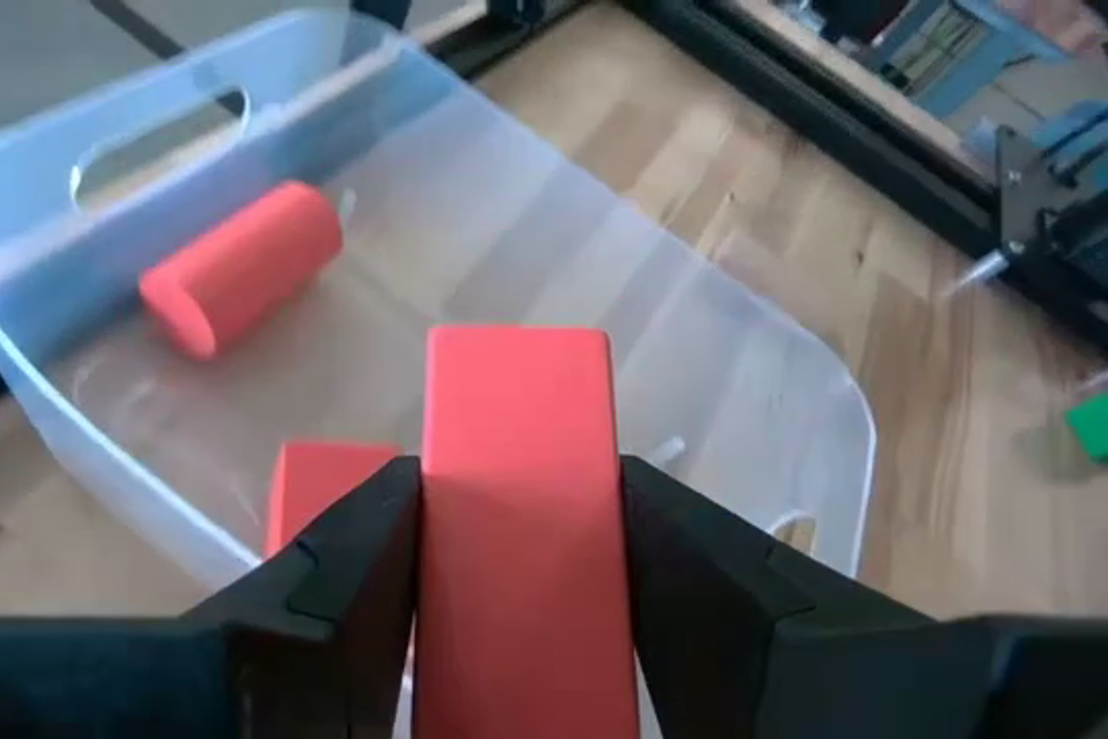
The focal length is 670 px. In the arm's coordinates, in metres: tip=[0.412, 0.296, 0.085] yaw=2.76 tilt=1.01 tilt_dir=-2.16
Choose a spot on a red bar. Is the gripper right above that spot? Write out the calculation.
Red bar: pixel (518, 483)
Spot straight below the gripper: (521, 492)
Offset right in the image ≈ -0.006 m
Offset up in the image ≈ -0.004 m
Image right, in the arm's axes = (cos(yaw), sin(yaw)) = (cos(2.76), sin(2.76)) = (-0.928, 0.372)
Image up, in the arm's axes = (-sin(yaw), cos(yaw)) = (-0.372, -0.928)
Move = offset right × image right + offset up × image up = -0.006 × (-0.928, 0.372) + (-0.004) × (-0.372, -0.928) = (0.007, 0.001) m
New position = tip + move = (0.412, 0.296) + (0.007, 0.001) = (0.419, 0.297) m
Distance to move = √(0.007² + 0.001²) = 0.007 m
Lined up (within 0.02 m)? 0.007 < 0.02, so yes
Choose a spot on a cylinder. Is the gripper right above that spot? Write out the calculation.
Cylinder: pixel (241, 263)
Spot straight below the gripper: (521, 492)
Offset right in the image ≈ -0.059 m
Offset up in the image ≈ 0.094 m
Image right, in the arm's axes = (cos(yaw), sin(yaw)) = (cos(2.76), sin(2.76)) = (-0.928, 0.372)
Image up, in the arm's axes = (-sin(yaw), cos(yaw)) = (-0.372, -0.928)
Move = offset right × image right + offset up × image up = -0.059 × (-0.928, 0.372) + 0.094 × (-0.372, -0.928) = (0.020, -0.109) m
New position = tip + move = (0.412, 0.296) + (0.020, -0.109) = (0.432, 0.187) m
Distance to move = √(0.020² + (-0.109)²) = 0.111 m
Lined up (within 0.02 m)? 0.111 ≥ 0.02, so no
